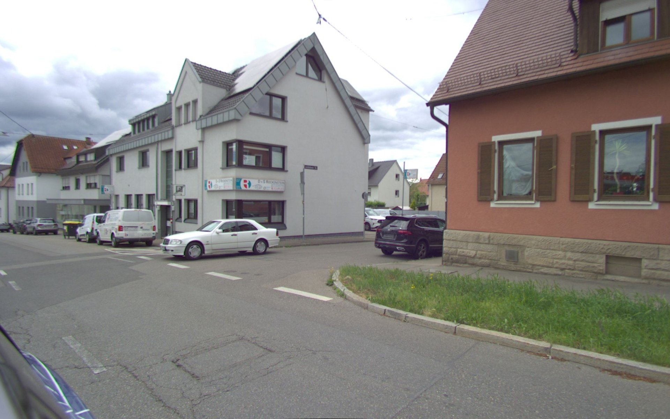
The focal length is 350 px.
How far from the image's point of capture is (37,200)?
47.7m

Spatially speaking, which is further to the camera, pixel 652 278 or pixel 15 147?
pixel 15 147

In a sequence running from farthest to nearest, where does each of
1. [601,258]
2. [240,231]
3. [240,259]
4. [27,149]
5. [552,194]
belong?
[27,149] > [240,231] > [240,259] > [552,194] > [601,258]

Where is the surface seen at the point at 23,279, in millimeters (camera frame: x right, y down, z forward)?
(-7085, 1598, 8042)

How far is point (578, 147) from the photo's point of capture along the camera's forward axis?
775 cm

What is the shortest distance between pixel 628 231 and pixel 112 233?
20700 millimetres

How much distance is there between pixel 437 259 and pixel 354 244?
705 centimetres

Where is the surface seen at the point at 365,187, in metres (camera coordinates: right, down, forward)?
(2.58, -1.48, 25.23)

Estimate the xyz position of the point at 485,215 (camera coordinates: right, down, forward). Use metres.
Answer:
(4.11, 0.18, 9.22)

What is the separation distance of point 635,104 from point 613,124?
19.5 inches

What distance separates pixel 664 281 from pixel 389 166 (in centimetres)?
5084

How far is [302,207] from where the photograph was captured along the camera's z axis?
20.6 m

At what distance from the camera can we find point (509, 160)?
354 inches

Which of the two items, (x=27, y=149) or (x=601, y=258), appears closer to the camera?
(x=601, y=258)

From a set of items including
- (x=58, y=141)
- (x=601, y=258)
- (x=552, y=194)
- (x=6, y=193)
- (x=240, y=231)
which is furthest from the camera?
(x=6, y=193)

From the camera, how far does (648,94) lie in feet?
23.1

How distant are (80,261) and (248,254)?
5267 millimetres

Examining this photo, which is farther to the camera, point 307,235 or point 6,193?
point 6,193

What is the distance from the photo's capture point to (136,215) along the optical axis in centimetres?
1803

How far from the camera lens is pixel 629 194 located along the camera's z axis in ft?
23.9

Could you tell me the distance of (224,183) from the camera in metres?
17.9

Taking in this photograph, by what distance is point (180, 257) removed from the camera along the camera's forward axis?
484 inches

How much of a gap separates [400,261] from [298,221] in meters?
10.1
